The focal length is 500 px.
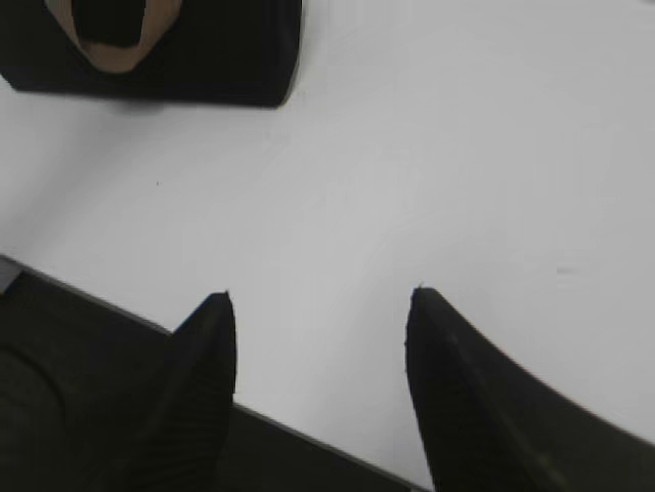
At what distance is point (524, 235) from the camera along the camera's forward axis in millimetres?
391

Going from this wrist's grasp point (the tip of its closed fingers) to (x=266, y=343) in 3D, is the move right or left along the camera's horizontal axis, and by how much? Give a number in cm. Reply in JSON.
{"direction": "left", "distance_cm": 4.1}

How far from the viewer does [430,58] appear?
495 mm

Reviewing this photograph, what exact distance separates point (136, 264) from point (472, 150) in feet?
0.94

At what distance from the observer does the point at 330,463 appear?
0.30 metres

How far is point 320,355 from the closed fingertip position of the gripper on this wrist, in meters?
0.22

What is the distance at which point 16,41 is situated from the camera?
1.314 feet

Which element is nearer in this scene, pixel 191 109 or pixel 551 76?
pixel 191 109

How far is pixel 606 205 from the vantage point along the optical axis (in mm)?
411

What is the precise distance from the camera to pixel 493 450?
7.0 cm

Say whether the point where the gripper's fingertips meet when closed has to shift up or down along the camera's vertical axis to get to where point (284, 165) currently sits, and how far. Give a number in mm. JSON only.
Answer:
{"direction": "up", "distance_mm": 76}

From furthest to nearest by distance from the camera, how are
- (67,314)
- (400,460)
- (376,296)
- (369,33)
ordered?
(67,314)
(369,33)
(376,296)
(400,460)

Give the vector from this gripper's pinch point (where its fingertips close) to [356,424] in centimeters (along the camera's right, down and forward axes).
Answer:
(1.8, 9.6, 18.9)

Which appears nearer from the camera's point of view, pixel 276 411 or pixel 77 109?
pixel 276 411

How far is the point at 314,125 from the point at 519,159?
0.585 ft

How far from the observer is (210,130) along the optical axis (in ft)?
1.41

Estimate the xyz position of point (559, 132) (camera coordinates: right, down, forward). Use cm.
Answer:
(20.5, -8.4, 45.1)

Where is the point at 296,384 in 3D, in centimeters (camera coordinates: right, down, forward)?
(-2.1, 10.0, 32.1)

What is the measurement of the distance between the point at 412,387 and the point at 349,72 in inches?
16.01

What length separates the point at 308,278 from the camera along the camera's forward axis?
0.36 metres

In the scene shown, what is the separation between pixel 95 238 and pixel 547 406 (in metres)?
0.36

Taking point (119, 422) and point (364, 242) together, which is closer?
point (119, 422)

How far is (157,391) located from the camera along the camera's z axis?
0.08 meters

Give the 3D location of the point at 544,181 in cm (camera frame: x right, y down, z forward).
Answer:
(17.9, -3.8, 42.0)

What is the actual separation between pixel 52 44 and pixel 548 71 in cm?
44.2

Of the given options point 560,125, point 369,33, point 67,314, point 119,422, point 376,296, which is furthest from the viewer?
point 67,314

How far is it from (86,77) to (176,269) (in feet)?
0.62
